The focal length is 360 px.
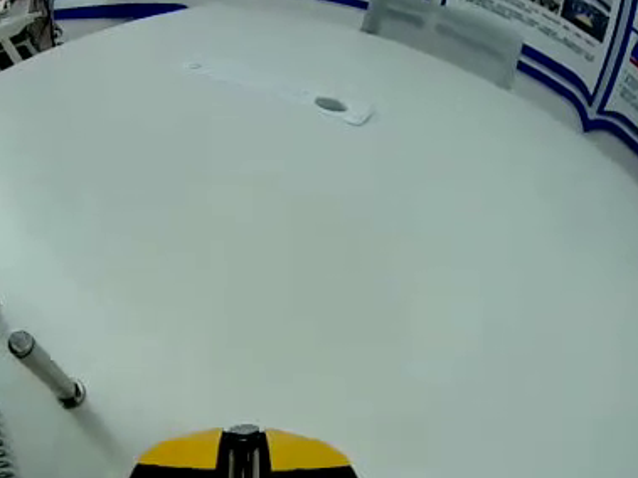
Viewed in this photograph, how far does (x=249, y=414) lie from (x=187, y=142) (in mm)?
249

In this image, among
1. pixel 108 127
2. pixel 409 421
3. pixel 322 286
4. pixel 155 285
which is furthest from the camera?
pixel 108 127

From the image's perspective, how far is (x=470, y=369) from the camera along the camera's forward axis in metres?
0.194

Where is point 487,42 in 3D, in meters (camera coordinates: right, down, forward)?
(0.452, -0.493, 0.733)

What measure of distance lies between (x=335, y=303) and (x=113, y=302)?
5.18 inches

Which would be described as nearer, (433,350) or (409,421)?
(409,421)

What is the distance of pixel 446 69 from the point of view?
727 millimetres

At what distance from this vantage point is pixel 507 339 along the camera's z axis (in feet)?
0.710

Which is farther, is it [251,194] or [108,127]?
[108,127]

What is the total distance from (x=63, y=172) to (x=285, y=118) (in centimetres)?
23.1

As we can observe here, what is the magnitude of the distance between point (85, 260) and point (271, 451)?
18.2cm

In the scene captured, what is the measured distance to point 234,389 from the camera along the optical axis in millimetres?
160

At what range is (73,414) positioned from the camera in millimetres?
127

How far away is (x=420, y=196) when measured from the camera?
30.9 centimetres

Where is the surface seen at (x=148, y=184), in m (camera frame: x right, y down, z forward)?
(-0.132, -0.045, 0.255)

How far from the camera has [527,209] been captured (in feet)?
1.134

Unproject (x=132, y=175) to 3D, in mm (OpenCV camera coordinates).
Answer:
(-150, -55, 259)

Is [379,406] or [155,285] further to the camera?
[155,285]

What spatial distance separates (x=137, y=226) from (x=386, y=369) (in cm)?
18.5

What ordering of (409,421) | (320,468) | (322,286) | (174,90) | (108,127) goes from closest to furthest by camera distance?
(320,468)
(409,421)
(322,286)
(108,127)
(174,90)

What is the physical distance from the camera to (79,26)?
102.71 inches

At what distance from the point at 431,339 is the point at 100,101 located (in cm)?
43.3

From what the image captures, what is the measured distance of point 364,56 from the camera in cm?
63.9
